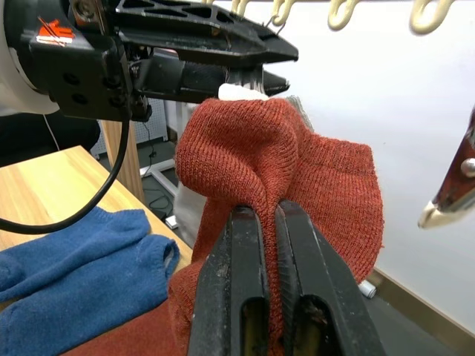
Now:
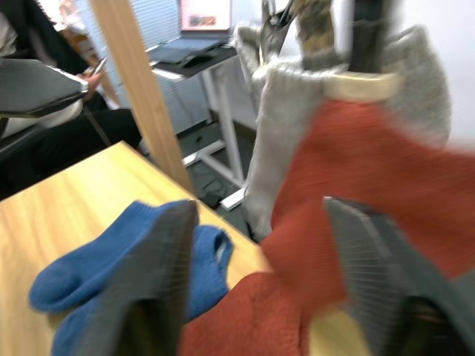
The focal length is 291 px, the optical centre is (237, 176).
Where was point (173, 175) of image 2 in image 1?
[127, 184]
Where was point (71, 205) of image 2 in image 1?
[19, 200]
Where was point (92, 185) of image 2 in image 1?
[44, 183]
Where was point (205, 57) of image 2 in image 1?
hidden
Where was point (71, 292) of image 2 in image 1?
[13, 284]
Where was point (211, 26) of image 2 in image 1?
hidden
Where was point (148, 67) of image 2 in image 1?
hidden
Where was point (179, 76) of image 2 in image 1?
hidden
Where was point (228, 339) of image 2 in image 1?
[166, 335]
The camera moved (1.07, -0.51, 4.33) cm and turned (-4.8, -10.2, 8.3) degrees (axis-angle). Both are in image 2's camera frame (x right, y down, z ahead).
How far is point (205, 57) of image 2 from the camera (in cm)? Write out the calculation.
Same point in image 1: hidden, so can't triangulate
Depth: about 97.1 cm
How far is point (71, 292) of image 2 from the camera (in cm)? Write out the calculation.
Same point in image 1: (13, 284)
Lens distortion: small
Corrected for the turn = (13, 284) rotated by (4.8, 10.2, -8.3) degrees = (104, 271)
Parallax in x = 104 - 71 = 33 px
Pixels from centre = 104 - 237 = -133 px
Depth = (focal length * move right - pixels from centre * move ahead) / parallax = (291 * 1.07 - (-133) * 4.33) / 33 = (311.37 - (-575.89)) / 33 = 887.26 / 33 = 26.9 cm
